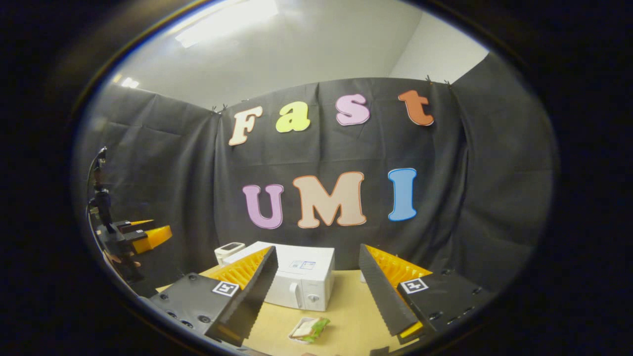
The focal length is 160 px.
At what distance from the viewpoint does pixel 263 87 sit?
1.018 m

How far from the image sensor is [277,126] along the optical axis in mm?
921

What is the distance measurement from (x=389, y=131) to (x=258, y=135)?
802 mm

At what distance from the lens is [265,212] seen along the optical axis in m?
0.898

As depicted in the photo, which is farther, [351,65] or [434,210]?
[351,65]

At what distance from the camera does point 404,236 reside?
0.727 m

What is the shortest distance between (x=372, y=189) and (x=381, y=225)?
8.70 inches

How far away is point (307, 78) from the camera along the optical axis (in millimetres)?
982

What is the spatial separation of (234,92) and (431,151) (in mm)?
1581

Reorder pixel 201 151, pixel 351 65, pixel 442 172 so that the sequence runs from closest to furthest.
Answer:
pixel 442 172, pixel 201 151, pixel 351 65

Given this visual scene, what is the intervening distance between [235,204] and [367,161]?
2.870 feet

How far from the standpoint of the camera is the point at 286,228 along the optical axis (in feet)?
2.838

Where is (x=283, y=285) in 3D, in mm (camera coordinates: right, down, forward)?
(-127, 435, 457)

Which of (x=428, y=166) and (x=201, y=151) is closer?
(x=428, y=166)

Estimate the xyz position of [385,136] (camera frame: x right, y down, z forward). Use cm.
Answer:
(36.9, -27.4, 77.0)

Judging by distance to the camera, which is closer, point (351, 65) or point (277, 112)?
point (277, 112)

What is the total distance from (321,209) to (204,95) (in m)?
1.448

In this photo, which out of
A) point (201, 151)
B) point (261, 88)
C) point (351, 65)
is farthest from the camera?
point (351, 65)

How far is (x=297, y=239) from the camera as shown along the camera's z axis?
0.847 metres

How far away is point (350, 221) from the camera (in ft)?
2.579

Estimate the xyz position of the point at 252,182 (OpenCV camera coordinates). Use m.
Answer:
(-0.405, 0.005, 0.930)

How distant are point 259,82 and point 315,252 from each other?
1.435 metres

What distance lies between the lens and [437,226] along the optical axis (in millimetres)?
694
